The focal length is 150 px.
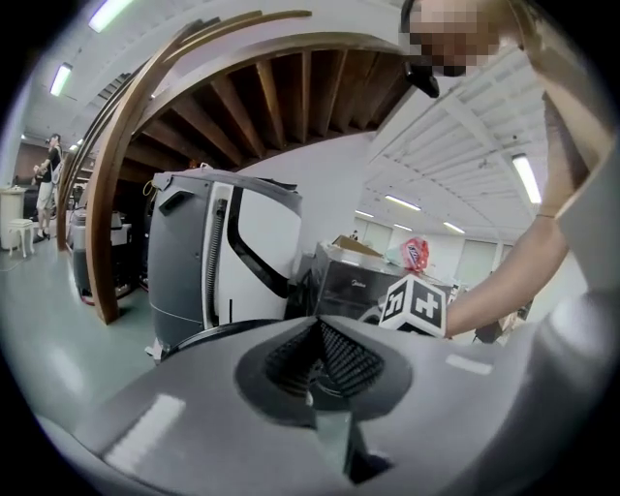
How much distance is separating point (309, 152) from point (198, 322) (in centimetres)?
191.5

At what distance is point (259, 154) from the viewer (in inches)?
57.12

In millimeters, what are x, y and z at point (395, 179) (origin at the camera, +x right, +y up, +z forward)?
(1902, 1524, 2931)

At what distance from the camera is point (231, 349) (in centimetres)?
6.2

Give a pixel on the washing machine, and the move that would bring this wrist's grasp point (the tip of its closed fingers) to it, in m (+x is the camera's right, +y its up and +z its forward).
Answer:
(348,286), offset (0.099, -0.071, 0.320)

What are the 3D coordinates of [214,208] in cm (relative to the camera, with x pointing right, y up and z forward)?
(-34.3, 12.9, 44.2)

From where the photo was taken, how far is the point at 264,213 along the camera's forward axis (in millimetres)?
511

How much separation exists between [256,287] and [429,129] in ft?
8.187

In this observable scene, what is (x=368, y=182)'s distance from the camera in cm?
362.7

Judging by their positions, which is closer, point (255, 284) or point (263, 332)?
point (263, 332)

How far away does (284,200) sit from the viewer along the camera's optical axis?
552 mm

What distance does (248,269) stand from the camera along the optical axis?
511 millimetres

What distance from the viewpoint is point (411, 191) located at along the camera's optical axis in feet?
10.435

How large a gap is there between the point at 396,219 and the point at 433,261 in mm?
2537

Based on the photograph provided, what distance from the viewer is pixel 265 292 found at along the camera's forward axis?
1.811 feet

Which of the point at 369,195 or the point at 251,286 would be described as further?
the point at 369,195

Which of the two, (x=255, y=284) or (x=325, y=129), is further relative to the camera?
(x=325, y=129)

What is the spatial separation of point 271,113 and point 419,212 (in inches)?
203.06
